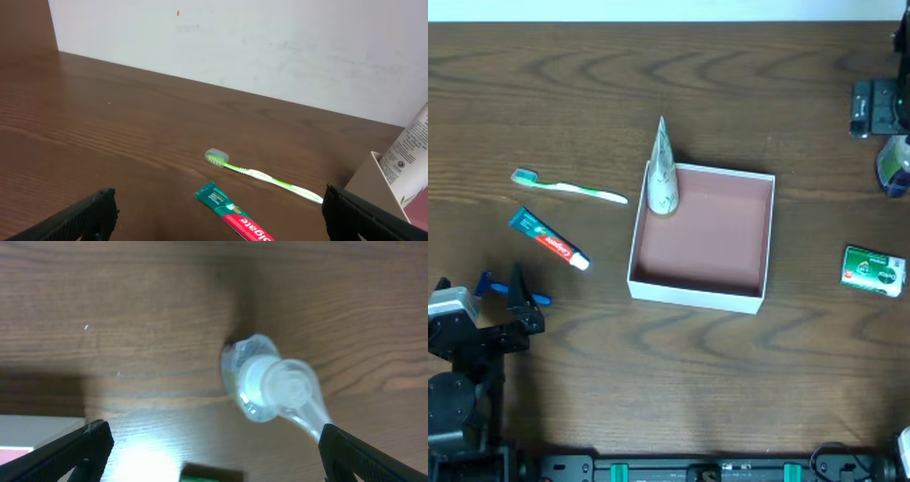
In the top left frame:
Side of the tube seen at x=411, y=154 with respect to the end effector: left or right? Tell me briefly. Right, I think.
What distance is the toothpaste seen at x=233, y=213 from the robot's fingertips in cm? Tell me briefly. 18.9 cm away.
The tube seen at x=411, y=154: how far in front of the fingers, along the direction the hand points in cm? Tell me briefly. Looks like 12.6 cm.
